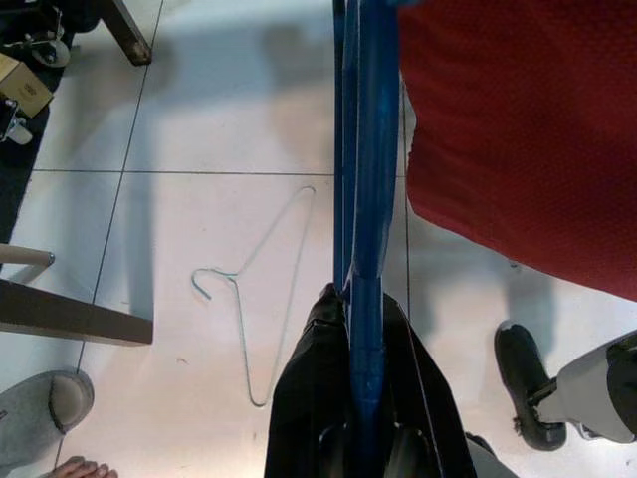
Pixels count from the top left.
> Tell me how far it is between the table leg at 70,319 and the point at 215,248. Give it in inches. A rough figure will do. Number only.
11
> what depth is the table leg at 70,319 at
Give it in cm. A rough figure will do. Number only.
49
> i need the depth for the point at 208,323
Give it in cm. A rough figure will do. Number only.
69
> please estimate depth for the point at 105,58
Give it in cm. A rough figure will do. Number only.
89
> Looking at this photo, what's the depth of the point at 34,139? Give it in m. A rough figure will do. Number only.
0.83
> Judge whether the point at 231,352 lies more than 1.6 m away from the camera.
no
